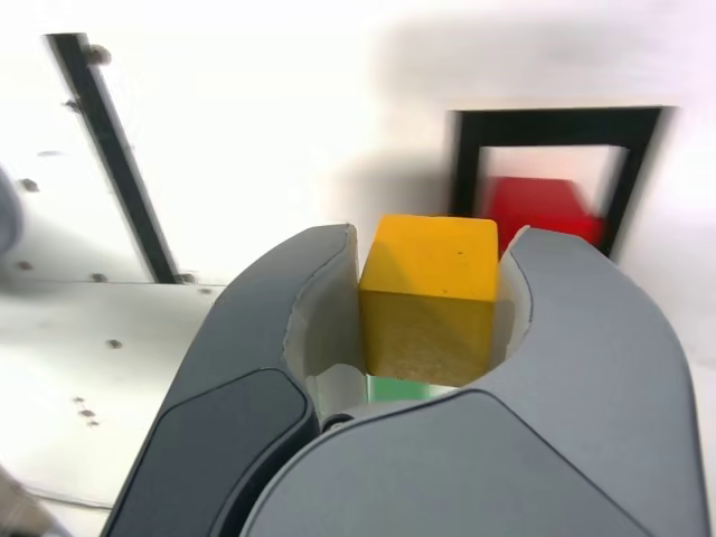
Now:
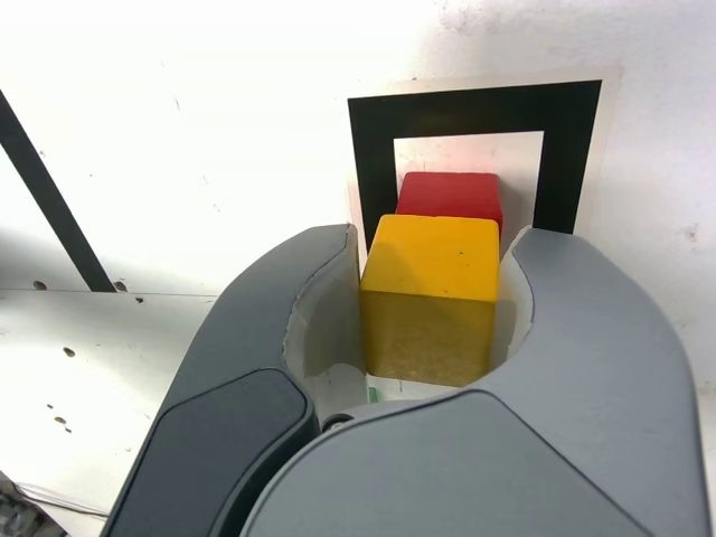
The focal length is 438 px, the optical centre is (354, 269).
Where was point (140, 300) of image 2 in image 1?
[206, 291]
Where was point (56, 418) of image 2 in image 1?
[82, 412]
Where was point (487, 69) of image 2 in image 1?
[581, 92]
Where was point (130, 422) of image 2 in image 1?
hidden
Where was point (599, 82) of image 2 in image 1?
[672, 107]
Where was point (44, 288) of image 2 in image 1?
[102, 280]
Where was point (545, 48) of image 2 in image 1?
[633, 78]
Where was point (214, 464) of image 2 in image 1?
on the gripper
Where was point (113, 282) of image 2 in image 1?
[181, 274]
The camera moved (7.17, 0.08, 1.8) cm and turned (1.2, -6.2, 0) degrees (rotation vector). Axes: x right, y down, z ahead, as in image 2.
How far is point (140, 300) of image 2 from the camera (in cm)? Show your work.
Same point in image 1: (206, 291)
Lens distortion: small
Corrected for the turn = (206, 291) rotated by (-1.2, 6.2, 0) degrees = (257, 299)
Disparity in x = 257 − 140 = 117 px
Pixels from centre = 257 − 354 = -97 px
Depth = (focal length × move right − pixels from centre × move ahead) ÷ disparity = (438 × 7.17 − (-97) × 1.8) ÷ 117 = (3140.46 − (-174.6)) ÷ 117 = 3315.06 ÷ 117 = 28.3 cm
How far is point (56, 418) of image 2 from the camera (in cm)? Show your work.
Same point in image 1: (82, 412)
Lens distortion: small
Corrected for the turn = (82, 412) rotated by (-1.2, 6.2, 0) degrees = (142, 414)
Disparity in x = 142 − 56 = 86 px
Pixels from centre = 142 − 354 = -212 px
Depth = (focal length × move right − pixels from centre × move ahead) ÷ disparity = (438 × 7.17 − (-212) × 1.8) ÷ 86 = (3140.46 − (-381.6)) ÷ 86 = 3522.06 ÷ 86 = 41.0 cm
